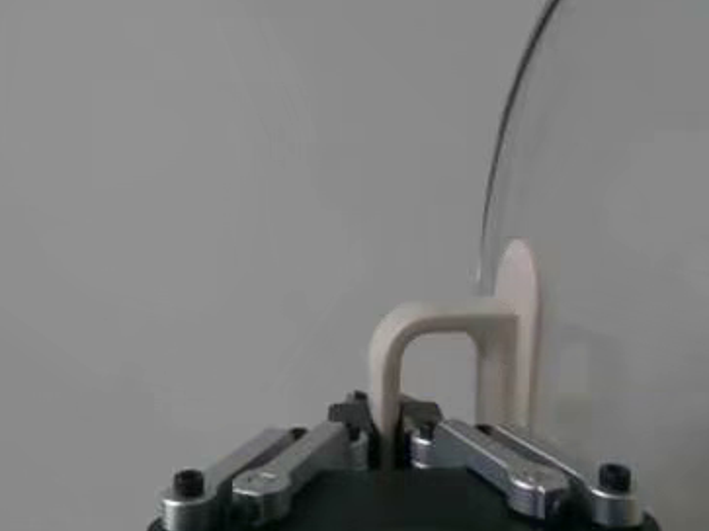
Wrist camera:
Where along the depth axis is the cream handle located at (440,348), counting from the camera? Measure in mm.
639 millimetres
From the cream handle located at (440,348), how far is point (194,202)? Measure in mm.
278 millimetres
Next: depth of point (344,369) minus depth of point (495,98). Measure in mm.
87 millimetres
